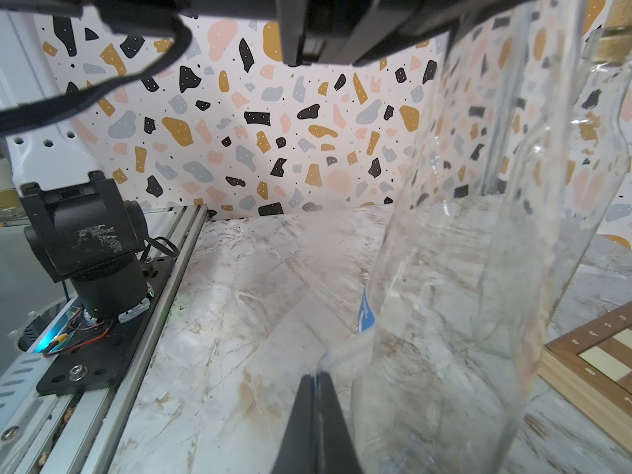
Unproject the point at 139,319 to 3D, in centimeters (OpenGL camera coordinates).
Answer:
(-20.2, -8.8, -30.9)

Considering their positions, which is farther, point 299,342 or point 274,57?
point 274,57

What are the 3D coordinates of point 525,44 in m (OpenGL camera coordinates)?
(0.058, 0.050, -0.074)

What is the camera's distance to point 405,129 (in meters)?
0.621

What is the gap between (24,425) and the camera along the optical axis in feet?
0.727

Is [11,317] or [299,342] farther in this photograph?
[11,317]

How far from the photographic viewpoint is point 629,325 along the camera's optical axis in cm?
26.3

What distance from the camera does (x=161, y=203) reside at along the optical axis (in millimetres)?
596

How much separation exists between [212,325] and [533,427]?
31.5 centimetres

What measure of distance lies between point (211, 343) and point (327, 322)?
0.426 ft

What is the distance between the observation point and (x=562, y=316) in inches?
12.35

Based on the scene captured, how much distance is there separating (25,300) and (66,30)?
1.356 feet

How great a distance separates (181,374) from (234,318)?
0.253 ft

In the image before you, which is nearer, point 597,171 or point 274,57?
point 597,171

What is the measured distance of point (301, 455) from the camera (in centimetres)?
6.2

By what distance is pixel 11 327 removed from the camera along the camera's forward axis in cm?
31.2

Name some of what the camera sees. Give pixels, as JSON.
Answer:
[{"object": "bottle", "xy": [436, 254]}]

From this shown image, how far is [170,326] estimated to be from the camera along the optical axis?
31.4 cm
